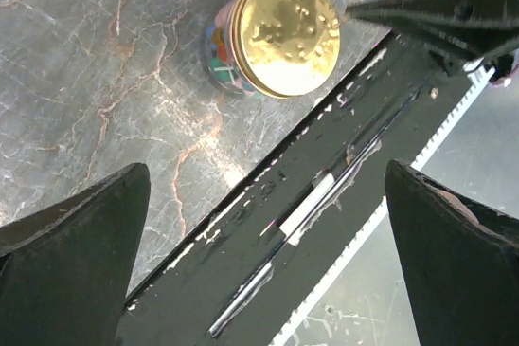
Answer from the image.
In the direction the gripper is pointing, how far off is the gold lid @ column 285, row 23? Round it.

Approximately 14 centimeters.

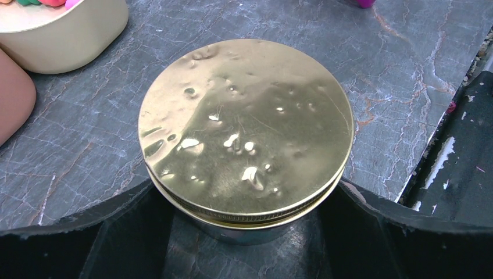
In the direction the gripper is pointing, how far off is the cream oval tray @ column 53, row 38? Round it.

Approximately 8 centimeters.

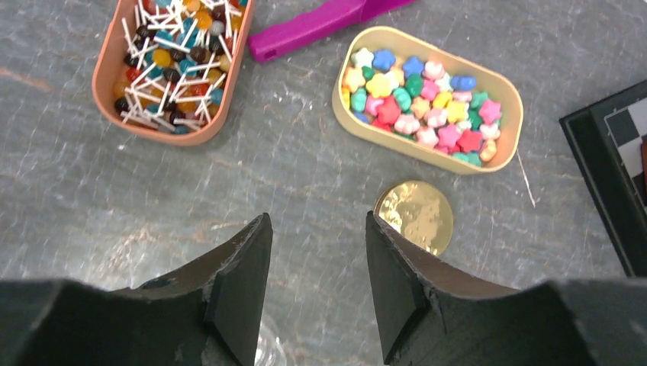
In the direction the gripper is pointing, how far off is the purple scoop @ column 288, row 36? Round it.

Approximately 22 centimeters.

